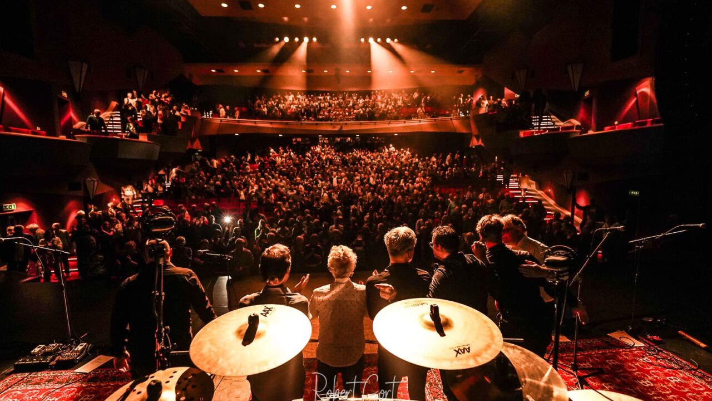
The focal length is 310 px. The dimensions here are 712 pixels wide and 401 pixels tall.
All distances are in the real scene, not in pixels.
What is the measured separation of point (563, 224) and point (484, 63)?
11.6 meters

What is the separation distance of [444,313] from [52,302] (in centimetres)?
632

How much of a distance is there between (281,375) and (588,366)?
3112 millimetres

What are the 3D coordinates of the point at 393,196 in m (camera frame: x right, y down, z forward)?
(1.11, -0.12, 9.29)

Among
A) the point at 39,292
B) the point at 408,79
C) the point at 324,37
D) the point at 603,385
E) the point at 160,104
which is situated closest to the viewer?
the point at 603,385

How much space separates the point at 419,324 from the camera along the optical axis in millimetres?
1490

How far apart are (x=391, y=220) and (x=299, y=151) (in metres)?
11.5

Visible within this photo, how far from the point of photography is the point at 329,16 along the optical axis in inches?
558

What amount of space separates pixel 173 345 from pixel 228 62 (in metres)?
16.9

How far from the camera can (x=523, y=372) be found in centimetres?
137

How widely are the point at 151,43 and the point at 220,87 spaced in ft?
19.1

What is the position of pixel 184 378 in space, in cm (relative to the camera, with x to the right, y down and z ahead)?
(-72, 74, 132)

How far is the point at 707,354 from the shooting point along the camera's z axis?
11.1 feet

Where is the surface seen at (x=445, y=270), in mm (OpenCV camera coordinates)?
(619, 481, 2168)

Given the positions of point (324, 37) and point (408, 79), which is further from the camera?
point (408, 79)

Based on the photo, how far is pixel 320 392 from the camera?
233 cm

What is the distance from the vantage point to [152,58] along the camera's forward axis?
1309 cm

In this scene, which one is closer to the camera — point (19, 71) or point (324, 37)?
point (19, 71)

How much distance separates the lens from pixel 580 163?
916cm

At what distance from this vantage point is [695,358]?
3309 millimetres

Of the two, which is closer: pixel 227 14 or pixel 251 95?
pixel 227 14

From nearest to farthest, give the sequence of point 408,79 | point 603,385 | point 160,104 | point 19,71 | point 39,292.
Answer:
point 603,385 → point 39,292 → point 19,71 → point 160,104 → point 408,79

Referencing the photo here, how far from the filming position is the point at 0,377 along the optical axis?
3178 mm
